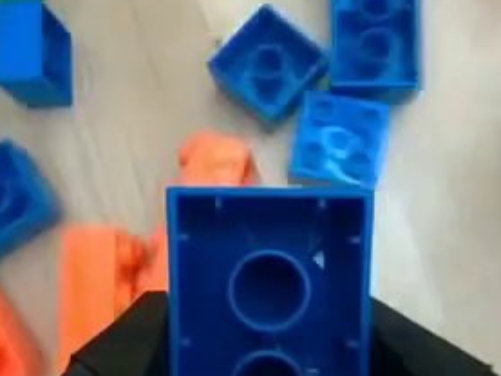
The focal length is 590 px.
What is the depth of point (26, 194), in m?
0.223
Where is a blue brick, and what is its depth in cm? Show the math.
Pixel: (31, 58)
Endpoints: (29, 0), (29, 105)
Size in pixels = 105 − 0 = 105 px
Real size ≈ 3.9 cm
Depth = focal length × real size ÷ size in pixels = 590 × 3.9 ÷ 105 = 21.9 cm
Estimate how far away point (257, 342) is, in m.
0.083
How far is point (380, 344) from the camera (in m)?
0.084
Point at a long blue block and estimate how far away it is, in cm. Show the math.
Pixel: (373, 71)
Endpoints: (331, 10), (420, 10)
Size in pixels = 420 − 331 = 89 px
Real size ≈ 3.2 cm
Depth = focal length × real size ÷ size in pixels = 590 × 3.2 ÷ 89 = 21.2 cm
